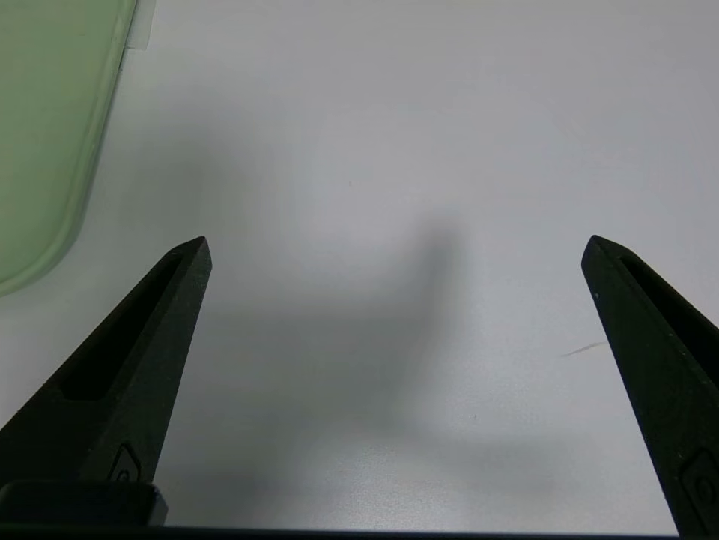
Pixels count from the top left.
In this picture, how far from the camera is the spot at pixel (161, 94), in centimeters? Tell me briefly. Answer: Depth: 18.8 centimeters.
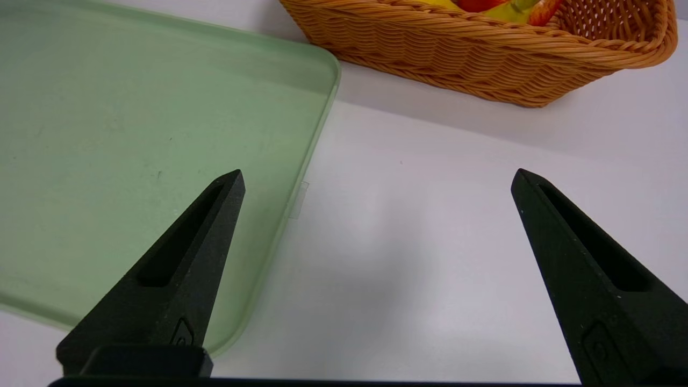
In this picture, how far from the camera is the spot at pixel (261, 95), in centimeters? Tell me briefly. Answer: Depth: 30.3 centimeters.
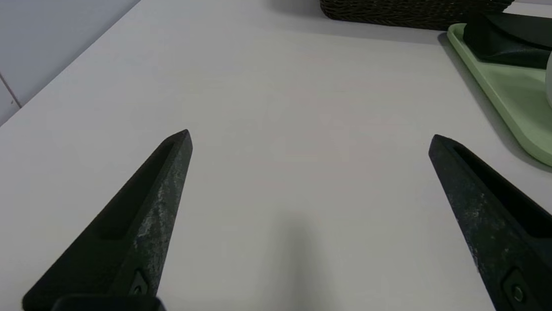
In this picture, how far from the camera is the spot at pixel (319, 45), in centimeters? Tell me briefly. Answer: Depth: 38.6 centimeters.
